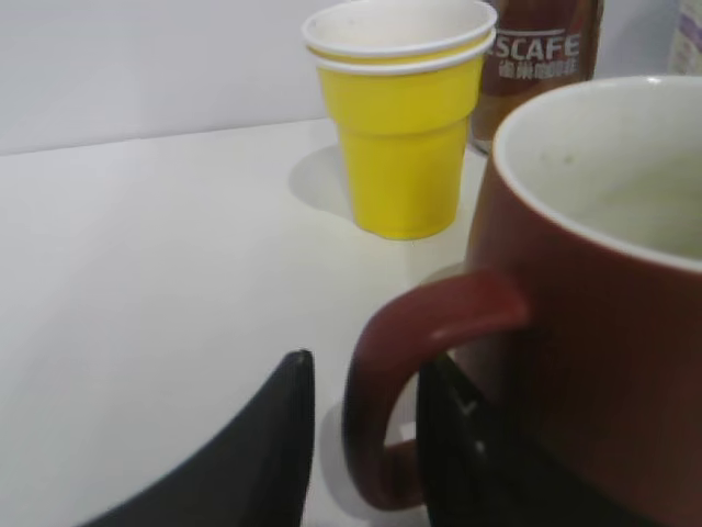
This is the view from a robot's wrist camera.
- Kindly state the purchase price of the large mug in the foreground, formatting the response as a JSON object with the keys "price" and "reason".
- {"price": null, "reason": "The price cannot be determined from the photograph."}
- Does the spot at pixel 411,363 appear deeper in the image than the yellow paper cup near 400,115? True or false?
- false
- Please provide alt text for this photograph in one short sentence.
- A gripper reaches toward the handle of a reddish-brown mug on a white surface, with other drinkware and a branded container behind it.
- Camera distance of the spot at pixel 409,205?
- Around 21.7 cm.
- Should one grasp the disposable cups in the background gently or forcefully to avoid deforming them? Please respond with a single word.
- Gently
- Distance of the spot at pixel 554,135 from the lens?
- Depth: 13.7 cm.
